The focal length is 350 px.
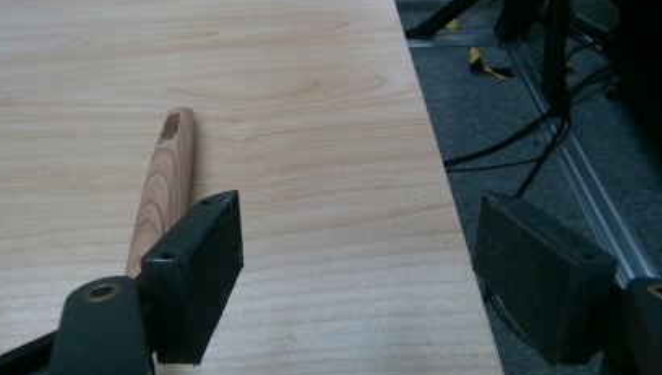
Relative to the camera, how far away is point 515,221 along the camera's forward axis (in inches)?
3.18

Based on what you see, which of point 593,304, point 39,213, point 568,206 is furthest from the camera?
point 568,206

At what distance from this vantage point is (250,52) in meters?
0.246

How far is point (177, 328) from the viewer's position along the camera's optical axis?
68 millimetres

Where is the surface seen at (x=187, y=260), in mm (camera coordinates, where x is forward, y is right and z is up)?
(67, -27, -14)

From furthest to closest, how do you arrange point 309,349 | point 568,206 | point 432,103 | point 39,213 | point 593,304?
point 432,103
point 568,206
point 39,213
point 309,349
point 593,304

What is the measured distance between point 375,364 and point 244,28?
23.9cm

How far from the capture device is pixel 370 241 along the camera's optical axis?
17.0 centimetres

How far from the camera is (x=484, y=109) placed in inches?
40.82

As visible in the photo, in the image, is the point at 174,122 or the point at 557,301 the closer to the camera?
the point at 557,301

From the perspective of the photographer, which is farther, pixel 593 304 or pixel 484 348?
pixel 484 348

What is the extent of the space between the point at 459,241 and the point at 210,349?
0.402ft

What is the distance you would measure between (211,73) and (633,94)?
1122 millimetres

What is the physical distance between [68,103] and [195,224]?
208 mm

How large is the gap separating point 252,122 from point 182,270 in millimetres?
157

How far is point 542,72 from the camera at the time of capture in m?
1.034

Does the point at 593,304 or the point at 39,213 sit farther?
the point at 39,213

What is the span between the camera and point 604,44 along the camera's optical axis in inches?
39.76

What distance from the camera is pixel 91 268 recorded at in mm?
163

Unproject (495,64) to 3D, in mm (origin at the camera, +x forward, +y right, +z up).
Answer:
(1115, 520, 390)

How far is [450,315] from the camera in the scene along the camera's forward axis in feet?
0.499

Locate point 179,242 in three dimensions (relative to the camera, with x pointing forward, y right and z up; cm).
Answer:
(7.1, -3.1, -1.1)

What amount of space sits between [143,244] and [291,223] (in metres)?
0.066
